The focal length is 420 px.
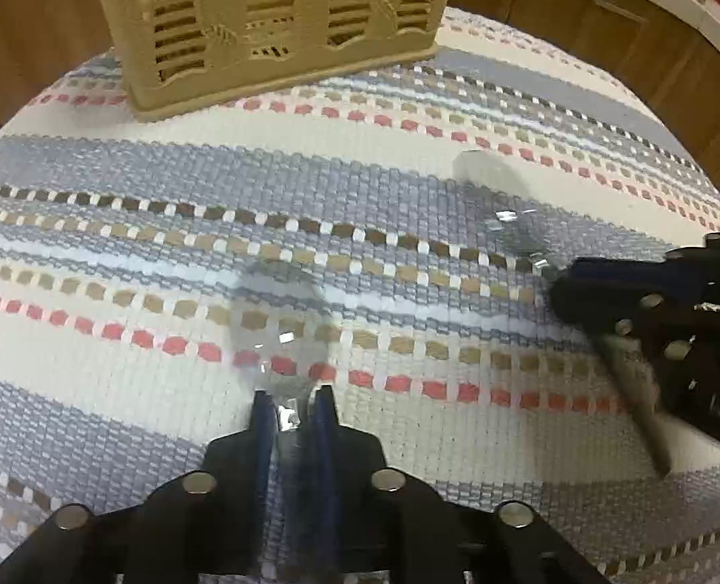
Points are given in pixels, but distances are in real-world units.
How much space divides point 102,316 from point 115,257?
2.5 cm

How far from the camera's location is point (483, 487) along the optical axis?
12.6 centimetres

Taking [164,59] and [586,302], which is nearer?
[586,302]

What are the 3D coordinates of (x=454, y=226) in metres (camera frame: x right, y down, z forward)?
(0.040, -0.027, 0.169)

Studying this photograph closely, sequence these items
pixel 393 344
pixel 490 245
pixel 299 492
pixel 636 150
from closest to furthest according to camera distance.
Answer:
pixel 299 492 < pixel 393 344 < pixel 490 245 < pixel 636 150

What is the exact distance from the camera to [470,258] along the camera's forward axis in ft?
0.53

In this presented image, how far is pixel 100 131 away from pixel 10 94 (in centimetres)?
25.8

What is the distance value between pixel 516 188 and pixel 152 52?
0.584ft

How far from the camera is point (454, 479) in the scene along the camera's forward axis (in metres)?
0.13

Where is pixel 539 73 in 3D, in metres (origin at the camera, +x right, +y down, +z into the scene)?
(0.129, -0.149, 0.238)

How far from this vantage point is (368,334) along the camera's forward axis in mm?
143

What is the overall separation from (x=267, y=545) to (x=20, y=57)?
1.412 ft

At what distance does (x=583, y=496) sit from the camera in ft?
0.42

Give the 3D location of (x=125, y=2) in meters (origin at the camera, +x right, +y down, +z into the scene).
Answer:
(-0.087, -0.118, 0.115)

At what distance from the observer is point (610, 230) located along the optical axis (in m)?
0.19

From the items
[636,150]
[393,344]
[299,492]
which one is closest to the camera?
[299,492]

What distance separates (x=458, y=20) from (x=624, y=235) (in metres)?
0.19

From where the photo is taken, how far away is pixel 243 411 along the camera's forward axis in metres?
0.12

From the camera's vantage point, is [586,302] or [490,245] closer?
[586,302]

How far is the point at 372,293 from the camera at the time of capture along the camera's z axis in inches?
5.91

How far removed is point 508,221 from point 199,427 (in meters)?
0.15

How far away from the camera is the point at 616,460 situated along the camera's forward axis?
136mm

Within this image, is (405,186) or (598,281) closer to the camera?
(598,281)
